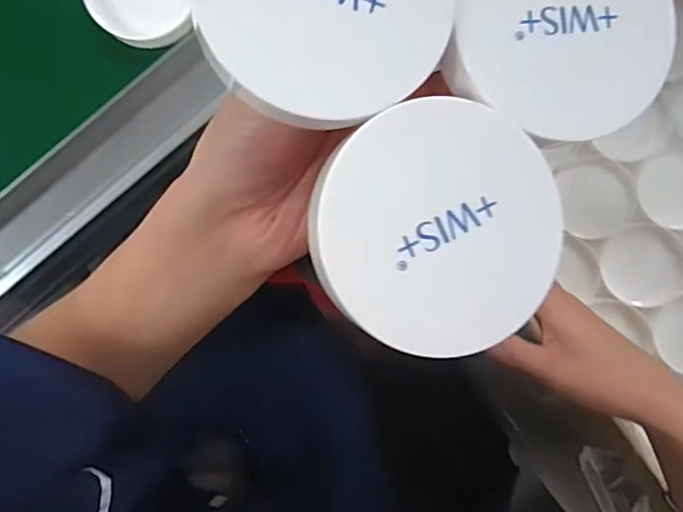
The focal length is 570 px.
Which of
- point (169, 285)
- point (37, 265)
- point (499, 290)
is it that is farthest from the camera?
point (37, 265)

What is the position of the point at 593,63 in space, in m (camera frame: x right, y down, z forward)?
(0.082, -0.063, 0.179)

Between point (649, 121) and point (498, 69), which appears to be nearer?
point (498, 69)

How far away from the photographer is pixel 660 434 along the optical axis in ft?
1.134

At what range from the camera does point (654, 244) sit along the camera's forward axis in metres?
0.529

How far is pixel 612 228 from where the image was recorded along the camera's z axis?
0.533 metres

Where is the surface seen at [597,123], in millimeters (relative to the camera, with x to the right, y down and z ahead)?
(83, -43, 180)

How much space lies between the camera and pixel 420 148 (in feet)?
0.552

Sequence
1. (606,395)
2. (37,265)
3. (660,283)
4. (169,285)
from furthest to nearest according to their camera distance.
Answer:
1. (660,283)
2. (37,265)
3. (606,395)
4. (169,285)

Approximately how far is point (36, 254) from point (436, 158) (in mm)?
323

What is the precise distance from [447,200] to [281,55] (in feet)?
0.212

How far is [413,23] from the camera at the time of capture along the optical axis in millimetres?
165

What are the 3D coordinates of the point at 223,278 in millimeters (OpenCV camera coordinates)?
(-46, 8, 225)

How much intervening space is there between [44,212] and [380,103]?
31.1 cm

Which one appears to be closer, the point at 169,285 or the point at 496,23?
the point at 496,23

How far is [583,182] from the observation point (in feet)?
1.767

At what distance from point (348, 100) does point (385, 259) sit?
0.048 m

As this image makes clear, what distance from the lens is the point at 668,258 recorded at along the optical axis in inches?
20.84

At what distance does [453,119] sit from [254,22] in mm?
65

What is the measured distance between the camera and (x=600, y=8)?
0.179 metres

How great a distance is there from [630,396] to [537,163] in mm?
230

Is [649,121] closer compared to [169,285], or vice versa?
[169,285]

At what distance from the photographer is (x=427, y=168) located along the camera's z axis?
169mm
